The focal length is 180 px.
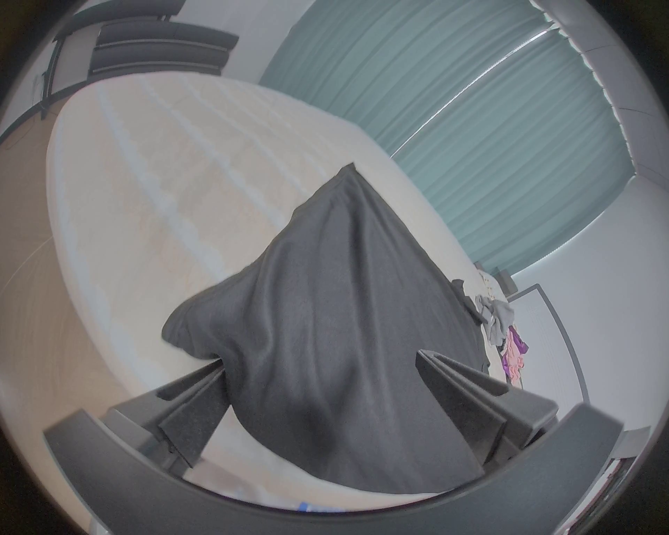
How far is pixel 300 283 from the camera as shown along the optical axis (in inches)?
5.65

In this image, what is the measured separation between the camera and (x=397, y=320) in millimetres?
201

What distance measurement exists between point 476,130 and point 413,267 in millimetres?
1583

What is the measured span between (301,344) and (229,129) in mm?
272

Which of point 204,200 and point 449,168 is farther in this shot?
point 449,168

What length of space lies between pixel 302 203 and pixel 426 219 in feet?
2.006

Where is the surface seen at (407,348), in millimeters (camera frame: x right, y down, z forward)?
(83, 93, 187)

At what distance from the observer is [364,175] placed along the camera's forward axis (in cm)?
41.3

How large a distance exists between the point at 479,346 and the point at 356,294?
0.442 m

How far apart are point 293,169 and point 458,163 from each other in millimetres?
1590

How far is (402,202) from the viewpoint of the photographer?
517 millimetres

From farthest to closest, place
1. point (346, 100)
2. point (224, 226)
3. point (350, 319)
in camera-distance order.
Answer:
point (346, 100), point (350, 319), point (224, 226)

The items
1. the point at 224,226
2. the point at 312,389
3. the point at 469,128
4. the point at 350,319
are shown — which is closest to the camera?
the point at 312,389

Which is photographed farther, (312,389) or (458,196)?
(458,196)

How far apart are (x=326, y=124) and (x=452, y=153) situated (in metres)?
1.241

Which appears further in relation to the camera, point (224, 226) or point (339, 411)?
point (224, 226)

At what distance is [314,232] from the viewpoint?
18.6cm

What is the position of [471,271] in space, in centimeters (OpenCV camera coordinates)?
(85.4, 2.4, 95.7)

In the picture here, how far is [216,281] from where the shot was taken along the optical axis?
0.347 feet

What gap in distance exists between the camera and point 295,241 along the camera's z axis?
16.3 cm

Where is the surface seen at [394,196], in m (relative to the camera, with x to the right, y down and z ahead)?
(0.172, -0.204, 0.486)

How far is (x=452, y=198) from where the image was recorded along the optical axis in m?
1.342

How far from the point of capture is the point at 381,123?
1.257 metres
